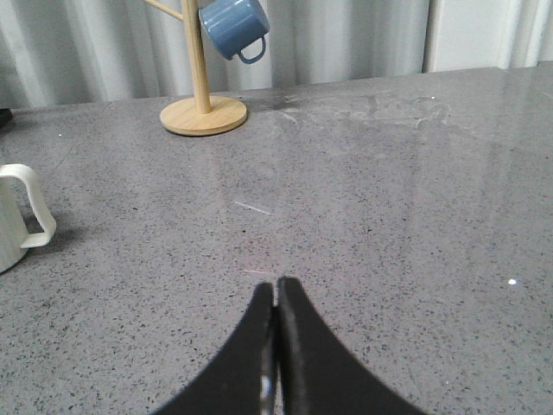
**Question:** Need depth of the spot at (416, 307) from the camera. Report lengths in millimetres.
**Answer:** 302

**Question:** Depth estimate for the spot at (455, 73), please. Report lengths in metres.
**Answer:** 0.736

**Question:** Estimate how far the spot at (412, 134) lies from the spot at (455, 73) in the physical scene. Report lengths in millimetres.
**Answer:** 270

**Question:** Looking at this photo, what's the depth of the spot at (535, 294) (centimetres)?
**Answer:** 30.5

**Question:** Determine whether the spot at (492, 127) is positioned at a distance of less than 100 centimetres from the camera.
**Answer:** Yes

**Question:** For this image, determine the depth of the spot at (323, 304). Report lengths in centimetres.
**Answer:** 30.9

